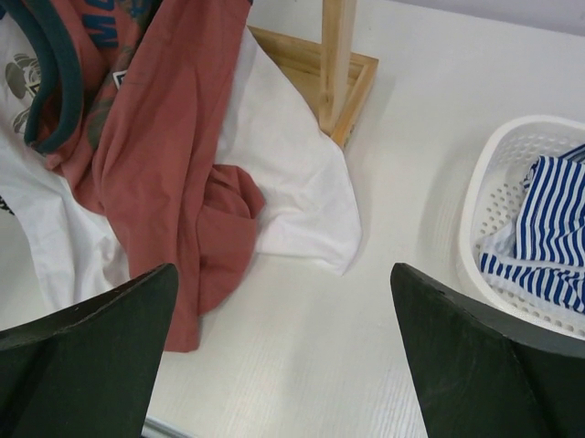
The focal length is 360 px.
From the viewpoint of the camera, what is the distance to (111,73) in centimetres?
33.8

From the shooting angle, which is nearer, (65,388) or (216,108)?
(65,388)

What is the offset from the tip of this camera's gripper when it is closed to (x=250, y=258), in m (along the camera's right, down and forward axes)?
(-0.045, 0.023, 0.269)

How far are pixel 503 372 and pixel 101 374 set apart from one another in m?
0.09

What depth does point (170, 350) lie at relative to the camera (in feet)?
1.28

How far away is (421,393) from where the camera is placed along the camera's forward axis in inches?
4.61

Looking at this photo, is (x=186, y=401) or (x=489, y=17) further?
(x=489, y=17)

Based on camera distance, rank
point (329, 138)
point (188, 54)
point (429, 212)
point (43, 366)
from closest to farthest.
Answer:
point (43, 366), point (188, 54), point (329, 138), point (429, 212)

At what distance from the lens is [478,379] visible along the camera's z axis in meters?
0.08

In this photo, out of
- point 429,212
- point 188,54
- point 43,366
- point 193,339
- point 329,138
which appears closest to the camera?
point 43,366

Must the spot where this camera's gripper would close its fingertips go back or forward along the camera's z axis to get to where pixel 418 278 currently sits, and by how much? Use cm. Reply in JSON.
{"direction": "back", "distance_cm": 2.6}

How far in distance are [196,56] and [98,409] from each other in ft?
1.21

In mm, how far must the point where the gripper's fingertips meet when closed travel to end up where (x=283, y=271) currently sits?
289

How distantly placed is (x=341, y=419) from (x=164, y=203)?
0.29 m

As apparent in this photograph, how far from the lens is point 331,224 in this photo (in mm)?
415

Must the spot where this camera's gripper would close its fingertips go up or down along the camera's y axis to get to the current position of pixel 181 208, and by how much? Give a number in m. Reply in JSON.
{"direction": "up", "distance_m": 0.034}

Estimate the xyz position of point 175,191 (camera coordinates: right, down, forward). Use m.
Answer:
(-0.119, -0.031, 0.361)

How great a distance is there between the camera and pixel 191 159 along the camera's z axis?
38.3 cm

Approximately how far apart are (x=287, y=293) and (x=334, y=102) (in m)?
0.23

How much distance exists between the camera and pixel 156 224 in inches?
14.01

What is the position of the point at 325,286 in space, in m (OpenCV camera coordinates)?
(0.040, 0.077, 0.425)

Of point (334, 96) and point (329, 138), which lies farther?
point (329, 138)

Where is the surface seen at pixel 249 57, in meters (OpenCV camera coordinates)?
(-0.055, -0.209, 0.452)

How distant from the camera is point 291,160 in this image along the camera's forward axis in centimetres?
42.8

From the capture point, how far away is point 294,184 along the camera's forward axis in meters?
0.42

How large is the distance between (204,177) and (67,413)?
1.078ft

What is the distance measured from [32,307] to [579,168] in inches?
26.20
